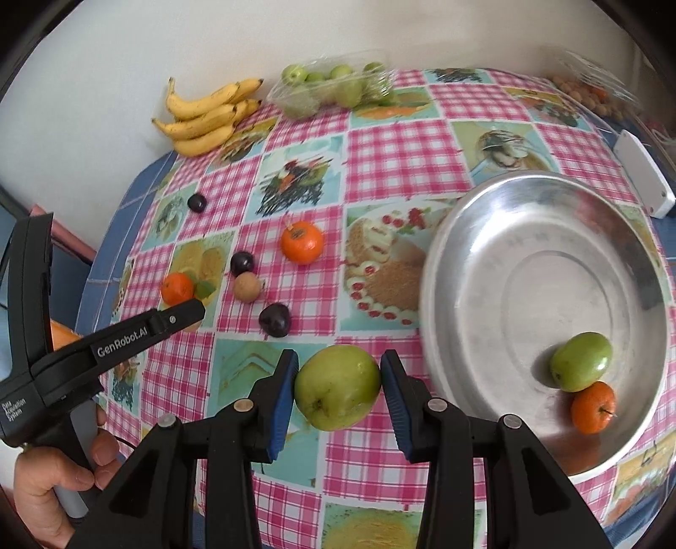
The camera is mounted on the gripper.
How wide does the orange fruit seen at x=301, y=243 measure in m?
roughly 0.035 m
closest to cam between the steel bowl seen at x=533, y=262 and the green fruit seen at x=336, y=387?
It looks like the green fruit is nearer.
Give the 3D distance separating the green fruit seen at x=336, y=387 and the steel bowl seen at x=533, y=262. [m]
Around 0.180 m.
